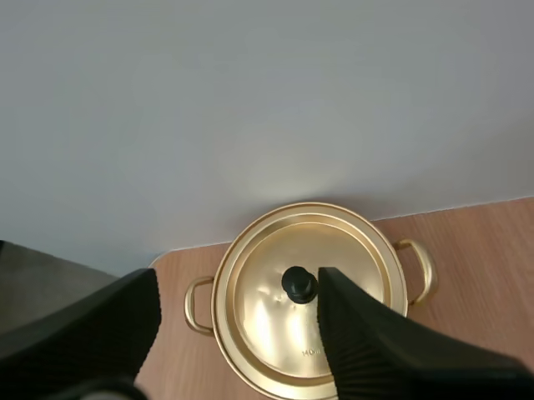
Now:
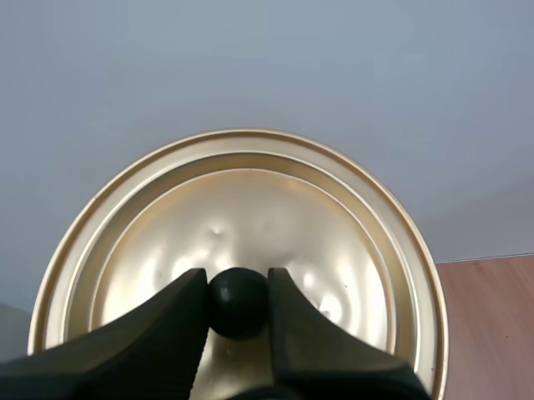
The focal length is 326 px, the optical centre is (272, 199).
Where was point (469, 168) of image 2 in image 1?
out of view
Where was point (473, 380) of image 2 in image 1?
out of view
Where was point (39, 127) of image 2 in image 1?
out of view
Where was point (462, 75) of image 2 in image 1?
out of view
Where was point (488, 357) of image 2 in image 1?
out of view
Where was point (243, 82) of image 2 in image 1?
out of view
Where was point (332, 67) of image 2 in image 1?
out of view
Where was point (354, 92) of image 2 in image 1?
out of view
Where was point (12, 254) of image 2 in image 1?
[55, 211]
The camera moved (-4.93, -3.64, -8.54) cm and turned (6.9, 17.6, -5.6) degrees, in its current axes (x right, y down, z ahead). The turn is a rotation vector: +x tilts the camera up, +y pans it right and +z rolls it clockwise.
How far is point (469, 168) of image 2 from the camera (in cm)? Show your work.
In image 1: out of view, so can't triangulate
Depth ~ 28.5 cm
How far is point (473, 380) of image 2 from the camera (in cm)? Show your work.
In image 1: out of view, so can't triangulate
Depth ~ 38.0 cm
